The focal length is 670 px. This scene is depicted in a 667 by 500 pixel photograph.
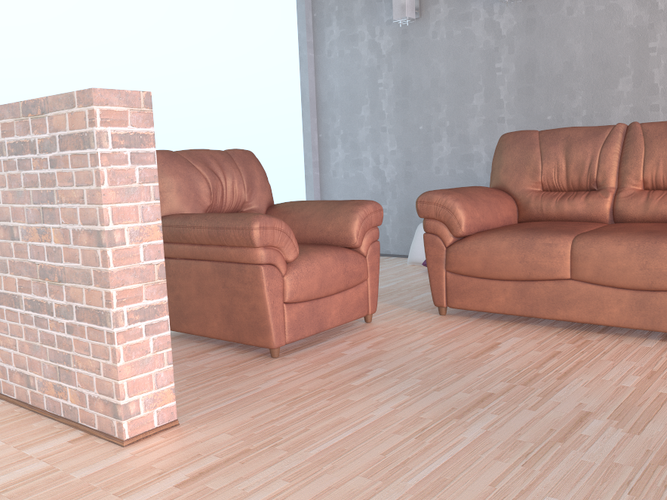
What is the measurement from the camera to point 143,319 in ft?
6.70

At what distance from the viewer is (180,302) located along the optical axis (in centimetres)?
312

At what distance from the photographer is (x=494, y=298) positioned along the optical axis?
10.8 feet

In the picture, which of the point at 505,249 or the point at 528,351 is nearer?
the point at 528,351

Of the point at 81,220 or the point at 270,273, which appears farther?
the point at 270,273

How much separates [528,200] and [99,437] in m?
2.63

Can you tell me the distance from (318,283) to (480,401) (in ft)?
3.28

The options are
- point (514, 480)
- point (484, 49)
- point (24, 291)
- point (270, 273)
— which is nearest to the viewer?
point (514, 480)

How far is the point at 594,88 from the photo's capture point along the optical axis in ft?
14.9

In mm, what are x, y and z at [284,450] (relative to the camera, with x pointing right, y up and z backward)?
(-143, -581, -1932)

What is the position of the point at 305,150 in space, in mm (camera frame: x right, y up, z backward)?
(-249, 902, -6069)

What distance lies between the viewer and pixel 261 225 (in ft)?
8.89

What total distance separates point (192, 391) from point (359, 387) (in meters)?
0.62

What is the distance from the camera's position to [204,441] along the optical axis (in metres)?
2.02

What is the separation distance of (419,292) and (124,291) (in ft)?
8.07

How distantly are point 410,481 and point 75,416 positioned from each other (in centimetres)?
113

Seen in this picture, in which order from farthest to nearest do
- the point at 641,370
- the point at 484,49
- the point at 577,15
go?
the point at 484,49 → the point at 577,15 → the point at 641,370

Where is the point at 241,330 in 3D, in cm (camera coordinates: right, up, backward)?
(-40, -35, -291)

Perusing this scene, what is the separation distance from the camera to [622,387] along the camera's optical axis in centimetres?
233

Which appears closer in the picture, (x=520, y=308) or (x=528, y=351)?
(x=528, y=351)

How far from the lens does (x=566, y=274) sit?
9.99 feet

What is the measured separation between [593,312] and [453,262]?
2.34 ft

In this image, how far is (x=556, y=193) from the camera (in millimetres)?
3725
